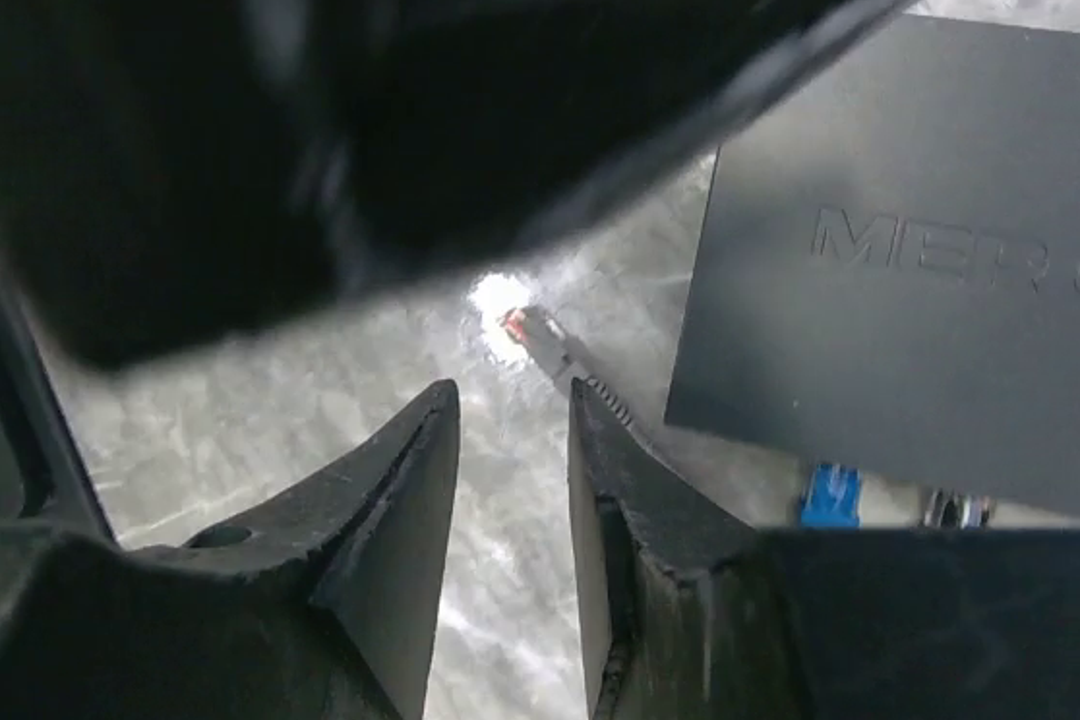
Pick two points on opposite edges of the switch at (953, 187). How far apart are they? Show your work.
Real size ≈ 9.8 cm
Edge pixels: (902, 479), (983, 24)
Size in the image = √((983 − 902)² + (479 − 24)²) = 462 px
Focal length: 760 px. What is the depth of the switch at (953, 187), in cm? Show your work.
Distance from the camera = focal length × real size / size in the image = 760 × 9.8 / 462 = 16.1 cm
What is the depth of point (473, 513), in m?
0.21
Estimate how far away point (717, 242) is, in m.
0.17
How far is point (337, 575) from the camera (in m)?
0.06
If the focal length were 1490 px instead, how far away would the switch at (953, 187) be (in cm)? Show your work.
Distance from the camera = focal length × real size / size in the image = 1490 × 9.8 / 462 = 31.6 cm
